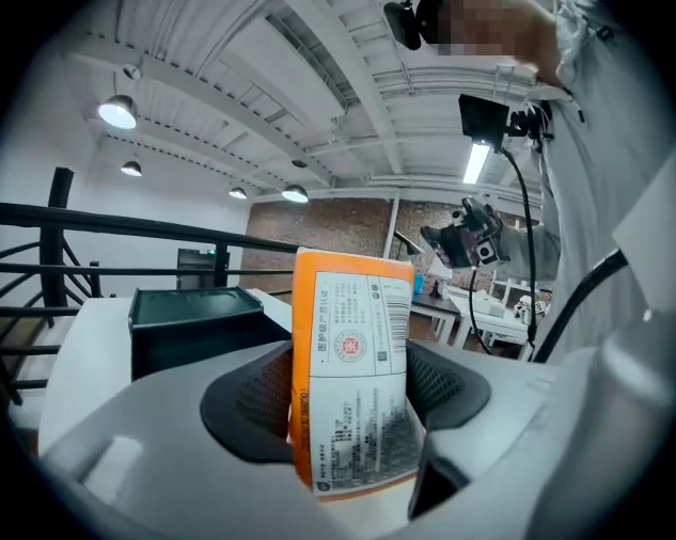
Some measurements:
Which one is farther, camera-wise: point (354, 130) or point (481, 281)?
point (481, 281)
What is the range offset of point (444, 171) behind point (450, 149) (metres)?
0.62 m
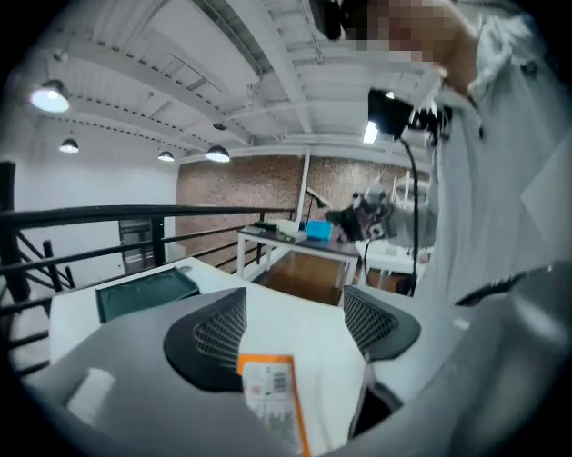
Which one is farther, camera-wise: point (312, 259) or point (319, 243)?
point (312, 259)
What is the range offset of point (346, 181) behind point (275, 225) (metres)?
1.44 m
